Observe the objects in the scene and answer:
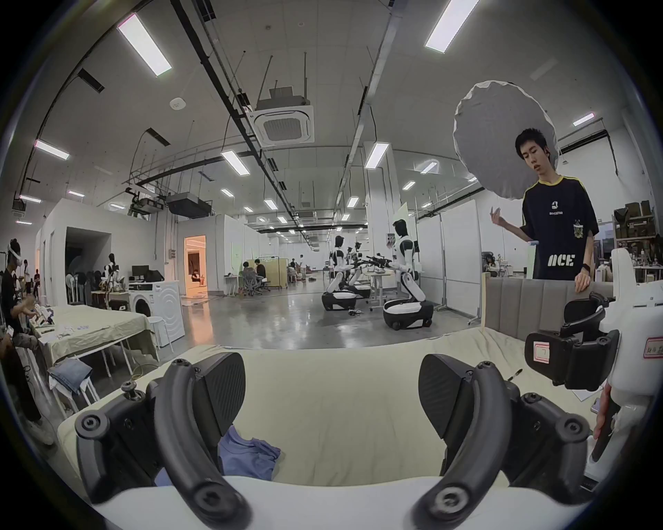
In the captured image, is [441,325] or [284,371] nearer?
[284,371]

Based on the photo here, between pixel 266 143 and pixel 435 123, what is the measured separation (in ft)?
16.554

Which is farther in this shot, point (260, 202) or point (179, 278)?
point (260, 202)

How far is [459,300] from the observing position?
9.231 ft

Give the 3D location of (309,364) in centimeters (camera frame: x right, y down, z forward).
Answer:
(-11.1, 48.8, 88.6)

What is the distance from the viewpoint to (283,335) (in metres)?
2.695

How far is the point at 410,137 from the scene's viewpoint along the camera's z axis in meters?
5.472

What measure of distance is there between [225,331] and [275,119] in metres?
3.476

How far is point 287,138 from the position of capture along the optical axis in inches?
117.09

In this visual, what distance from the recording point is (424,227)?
390.2 centimetres

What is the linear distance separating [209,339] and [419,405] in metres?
2.860

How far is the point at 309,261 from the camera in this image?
804.9cm

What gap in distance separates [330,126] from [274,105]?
3529 mm

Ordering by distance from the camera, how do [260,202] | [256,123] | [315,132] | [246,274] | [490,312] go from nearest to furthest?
1. [490,312]
2. [256,123]
3. [315,132]
4. [246,274]
5. [260,202]

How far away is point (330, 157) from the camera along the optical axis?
21.837 feet

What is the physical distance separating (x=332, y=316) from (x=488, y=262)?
177.17 inches

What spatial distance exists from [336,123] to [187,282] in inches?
306.94

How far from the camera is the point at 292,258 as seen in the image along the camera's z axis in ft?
26.302

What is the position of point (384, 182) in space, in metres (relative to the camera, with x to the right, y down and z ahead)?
(1.783, -2.852, 6.138)

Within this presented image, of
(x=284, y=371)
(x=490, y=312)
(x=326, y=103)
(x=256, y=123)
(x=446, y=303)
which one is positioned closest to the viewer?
(x=284, y=371)

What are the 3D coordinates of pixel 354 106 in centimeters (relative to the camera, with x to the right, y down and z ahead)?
(60.0, -429.4, 409.5)

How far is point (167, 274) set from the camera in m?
5.643

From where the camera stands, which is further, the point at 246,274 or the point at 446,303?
the point at 246,274
